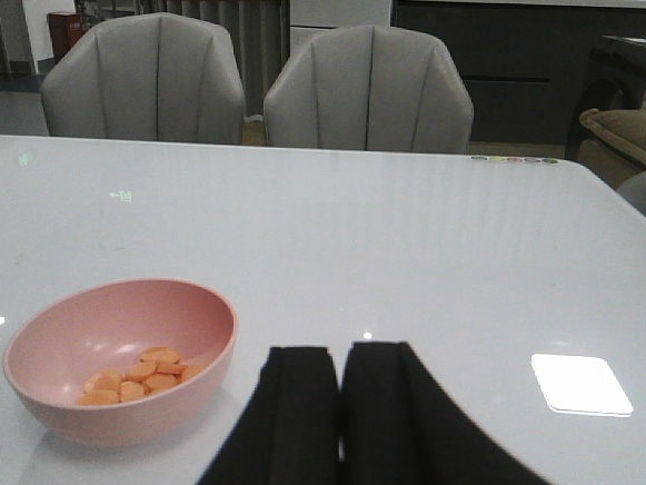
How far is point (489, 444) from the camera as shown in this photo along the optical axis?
8.1 centimetres

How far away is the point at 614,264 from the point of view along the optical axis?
56.9cm

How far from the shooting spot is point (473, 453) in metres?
0.078

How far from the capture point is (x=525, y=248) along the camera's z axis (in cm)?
59.4

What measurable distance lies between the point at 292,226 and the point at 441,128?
2.316 ft

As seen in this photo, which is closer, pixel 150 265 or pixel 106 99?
pixel 150 265

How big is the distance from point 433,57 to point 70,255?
959 millimetres

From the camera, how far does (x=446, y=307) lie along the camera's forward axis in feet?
1.581

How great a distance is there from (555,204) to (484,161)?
17.1cm

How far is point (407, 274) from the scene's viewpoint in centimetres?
53.6

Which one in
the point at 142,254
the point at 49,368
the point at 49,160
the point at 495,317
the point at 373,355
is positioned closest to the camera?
the point at 373,355

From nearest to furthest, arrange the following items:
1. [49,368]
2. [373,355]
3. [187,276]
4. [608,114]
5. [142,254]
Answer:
[373,355], [49,368], [187,276], [142,254], [608,114]

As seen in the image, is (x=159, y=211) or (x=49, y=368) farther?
(x=159, y=211)

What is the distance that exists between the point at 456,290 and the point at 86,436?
33.4cm

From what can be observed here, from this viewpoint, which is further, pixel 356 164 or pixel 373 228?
pixel 356 164

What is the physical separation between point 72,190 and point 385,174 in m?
0.422

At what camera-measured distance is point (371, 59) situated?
1.299 m

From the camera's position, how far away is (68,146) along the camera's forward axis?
0.880 meters

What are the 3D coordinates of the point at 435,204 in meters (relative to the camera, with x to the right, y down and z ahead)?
(0.144, -0.049, 0.701)

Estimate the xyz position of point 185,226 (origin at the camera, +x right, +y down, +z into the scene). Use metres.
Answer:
(-0.156, -0.018, 0.621)

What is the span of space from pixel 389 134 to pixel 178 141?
52.6 centimetres

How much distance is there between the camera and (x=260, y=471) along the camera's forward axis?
0.077 m

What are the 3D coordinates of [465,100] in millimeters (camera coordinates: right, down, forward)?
(309, -308, 1189)
